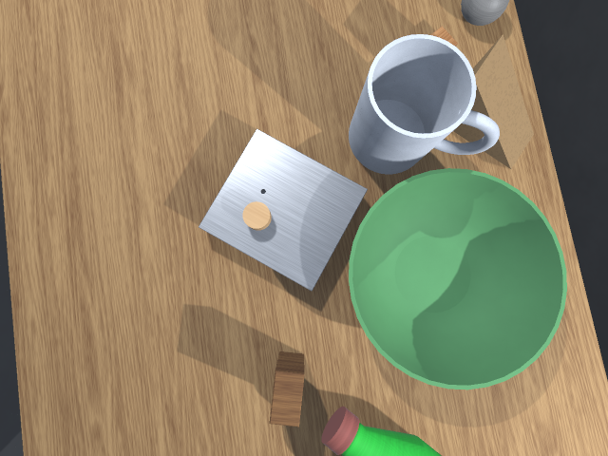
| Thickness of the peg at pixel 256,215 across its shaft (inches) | 0.8 |
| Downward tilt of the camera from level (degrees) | 84 |
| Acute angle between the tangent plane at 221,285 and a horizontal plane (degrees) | 0 |
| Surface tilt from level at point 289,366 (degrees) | 90 |
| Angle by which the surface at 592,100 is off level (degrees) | 90 |
